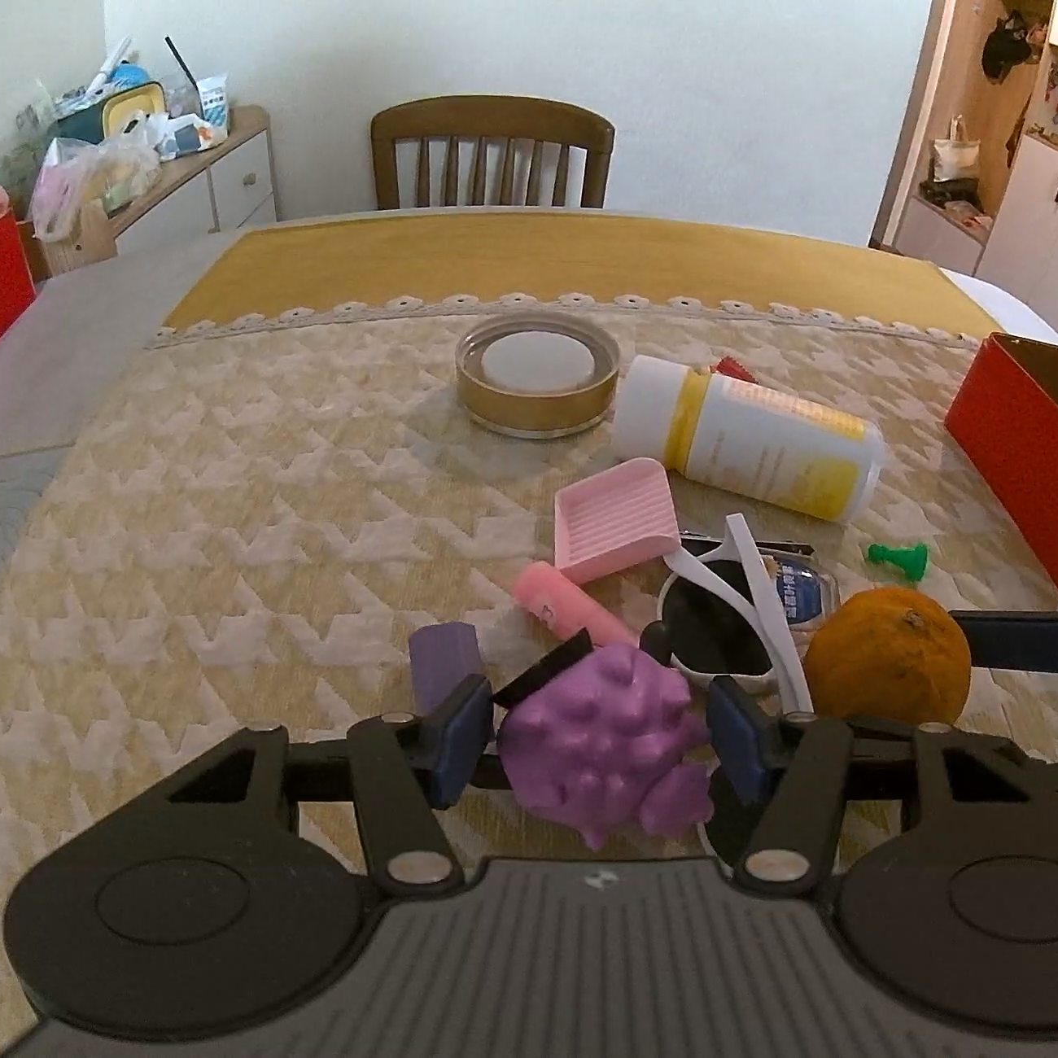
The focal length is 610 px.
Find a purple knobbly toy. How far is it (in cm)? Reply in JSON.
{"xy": [594, 747], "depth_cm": 13.2}
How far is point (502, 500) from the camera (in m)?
0.238
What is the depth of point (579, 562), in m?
0.201
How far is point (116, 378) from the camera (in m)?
0.280
